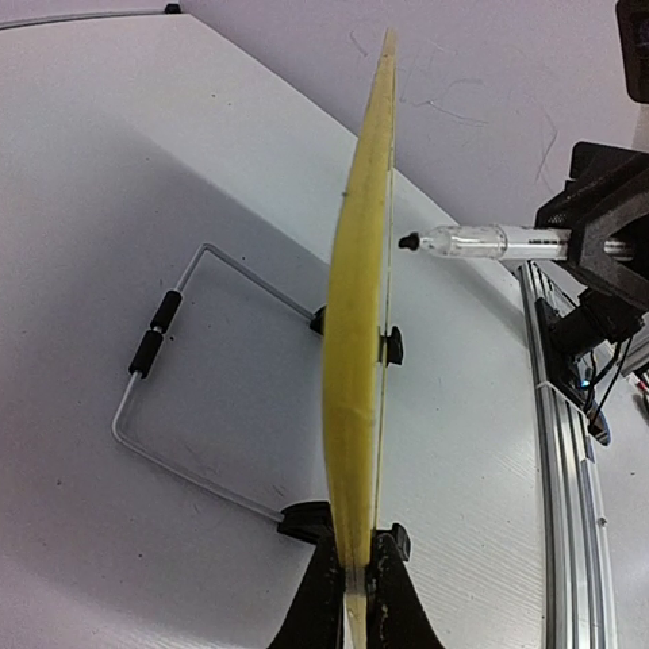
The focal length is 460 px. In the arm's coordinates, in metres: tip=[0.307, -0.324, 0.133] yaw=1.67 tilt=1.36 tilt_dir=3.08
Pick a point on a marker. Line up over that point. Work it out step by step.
Marker: pixel (477, 242)
Where the gripper would land: (187, 618)
Offset right in the picture ≈ 0.001 m
Offset up in the picture ≈ 0.062 m
Picture right, in the arm's axes = (cos(yaw), sin(yaw)) = (cos(1.67), sin(1.67)) = (-0.099, 0.995)
Picture up, in the arm's axes = (-sin(yaw), cos(yaw)) = (-0.995, -0.099)
Move = offset right * picture right + offset up * picture up = 0.001 * (-0.099, 0.995) + 0.062 * (-0.995, -0.099) = (-0.062, -0.005) m
Target = tip + move = (0.307, -0.324) + (-0.062, -0.005) = (0.245, -0.329) m
Length of the move = sqrt((-0.062)^2 + (-0.005)^2) = 0.062 m
Lined up before the move (within 0.02 m)? 0.062 >= 0.02, so no
